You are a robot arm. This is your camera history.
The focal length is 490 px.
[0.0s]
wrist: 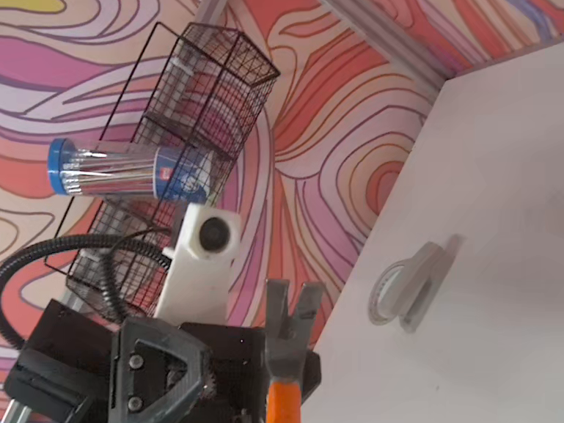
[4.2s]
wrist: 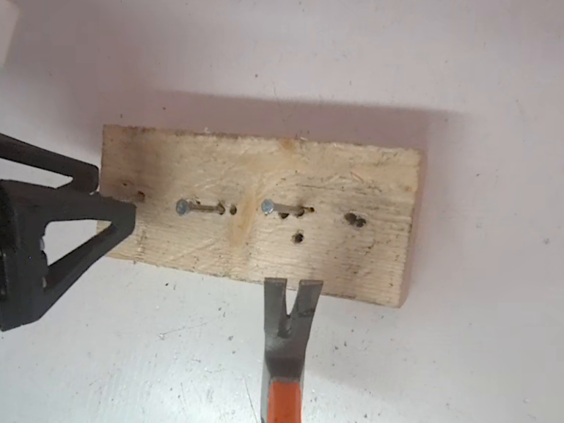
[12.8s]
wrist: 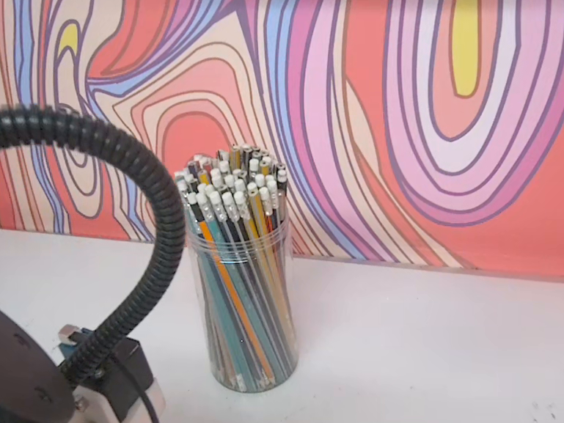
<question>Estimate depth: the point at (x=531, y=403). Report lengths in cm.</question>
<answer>39.7 cm</answer>
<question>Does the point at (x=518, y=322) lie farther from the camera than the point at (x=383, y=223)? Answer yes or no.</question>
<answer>No</answer>
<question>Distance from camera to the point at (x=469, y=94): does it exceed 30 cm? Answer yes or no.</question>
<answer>Yes</answer>
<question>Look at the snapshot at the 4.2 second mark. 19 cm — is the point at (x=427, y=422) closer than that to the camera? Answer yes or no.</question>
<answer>No</answer>
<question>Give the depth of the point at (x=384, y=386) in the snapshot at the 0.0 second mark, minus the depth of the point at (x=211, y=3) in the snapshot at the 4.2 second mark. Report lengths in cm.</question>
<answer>23.7 cm</answer>
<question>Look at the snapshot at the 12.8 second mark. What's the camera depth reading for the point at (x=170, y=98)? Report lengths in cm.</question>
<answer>60.6 cm</answer>
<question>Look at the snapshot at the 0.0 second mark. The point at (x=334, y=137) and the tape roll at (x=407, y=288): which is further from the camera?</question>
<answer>The point at (x=334, y=137)</answer>
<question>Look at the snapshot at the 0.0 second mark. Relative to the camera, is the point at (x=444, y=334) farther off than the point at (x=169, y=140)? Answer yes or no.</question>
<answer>No</answer>
